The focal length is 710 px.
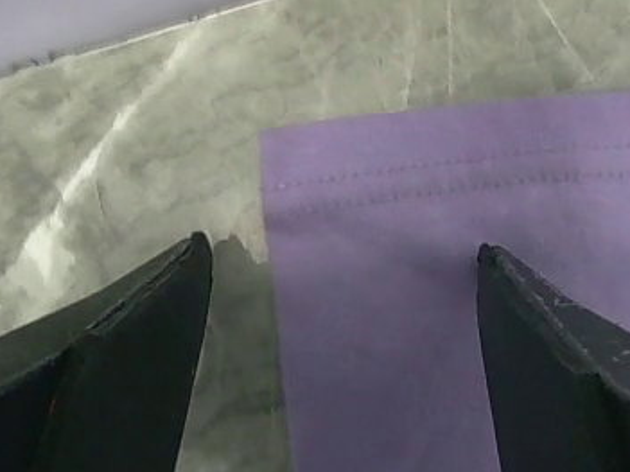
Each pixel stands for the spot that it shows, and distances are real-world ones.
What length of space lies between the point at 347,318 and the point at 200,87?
63mm

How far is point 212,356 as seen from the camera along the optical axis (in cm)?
16.1

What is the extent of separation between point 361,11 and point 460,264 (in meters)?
0.062

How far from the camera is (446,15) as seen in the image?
0.156 metres

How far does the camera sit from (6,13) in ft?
0.556

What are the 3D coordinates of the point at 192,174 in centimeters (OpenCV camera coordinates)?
(-2.8, -1.4, 16.2)

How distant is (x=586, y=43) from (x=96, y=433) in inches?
4.96

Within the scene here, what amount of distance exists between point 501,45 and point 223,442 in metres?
0.108

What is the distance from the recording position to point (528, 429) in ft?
0.334

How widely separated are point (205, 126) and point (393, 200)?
46 millimetres

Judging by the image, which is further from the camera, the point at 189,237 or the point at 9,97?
the point at 9,97

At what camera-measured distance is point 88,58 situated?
0.546 feet

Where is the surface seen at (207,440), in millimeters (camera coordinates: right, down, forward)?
(-23, 45, 160)

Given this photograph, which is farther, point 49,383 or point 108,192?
point 108,192

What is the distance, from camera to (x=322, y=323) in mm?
158

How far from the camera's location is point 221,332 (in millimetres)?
161

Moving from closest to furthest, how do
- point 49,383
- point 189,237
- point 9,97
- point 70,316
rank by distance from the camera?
point 49,383 < point 70,316 < point 189,237 < point 9,97

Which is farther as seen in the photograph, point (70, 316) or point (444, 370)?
point (444, 370)

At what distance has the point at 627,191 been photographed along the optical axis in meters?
0.150

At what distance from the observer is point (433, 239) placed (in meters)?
0.155

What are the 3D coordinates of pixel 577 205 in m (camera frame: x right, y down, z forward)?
(0.058, -0.007, 0.151)

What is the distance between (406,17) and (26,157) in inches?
3.71

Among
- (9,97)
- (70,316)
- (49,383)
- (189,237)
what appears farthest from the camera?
(9,97)
